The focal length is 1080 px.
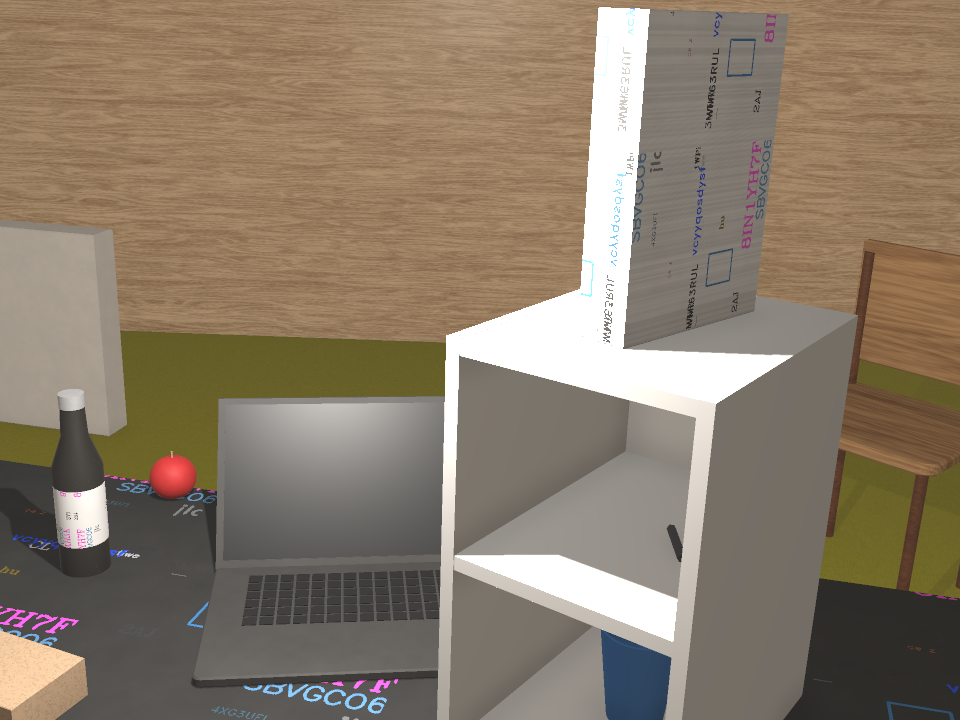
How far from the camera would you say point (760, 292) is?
459.7 cm

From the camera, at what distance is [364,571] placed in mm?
1347

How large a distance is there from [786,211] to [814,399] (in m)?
3.712

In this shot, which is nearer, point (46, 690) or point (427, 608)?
point (46, 690)

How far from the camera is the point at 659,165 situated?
86.6cm

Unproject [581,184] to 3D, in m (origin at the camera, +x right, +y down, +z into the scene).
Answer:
(0.419, -0.725, 4.468)

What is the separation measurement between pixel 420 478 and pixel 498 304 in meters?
3.266

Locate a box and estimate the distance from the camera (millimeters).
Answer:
(677, 169), 884 millimeters

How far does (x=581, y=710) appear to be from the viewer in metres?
1.091

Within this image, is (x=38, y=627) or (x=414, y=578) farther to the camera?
(x=414, y=578)

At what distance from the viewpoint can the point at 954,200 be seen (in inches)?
175.62

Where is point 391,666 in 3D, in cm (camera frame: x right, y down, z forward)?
(-9.5, 32.8, 115.7)

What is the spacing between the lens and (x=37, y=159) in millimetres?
4475

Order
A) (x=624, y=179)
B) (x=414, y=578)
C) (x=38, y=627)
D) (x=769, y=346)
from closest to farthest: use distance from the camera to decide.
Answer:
(x=624, y=179), (x=769, y=346), (x=38, y=627), (x=414, y=578)

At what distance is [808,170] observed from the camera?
4433 millimetres

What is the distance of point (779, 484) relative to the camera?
93.6 centimetres

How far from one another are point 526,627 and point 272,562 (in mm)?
391

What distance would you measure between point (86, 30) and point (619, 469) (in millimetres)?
3861
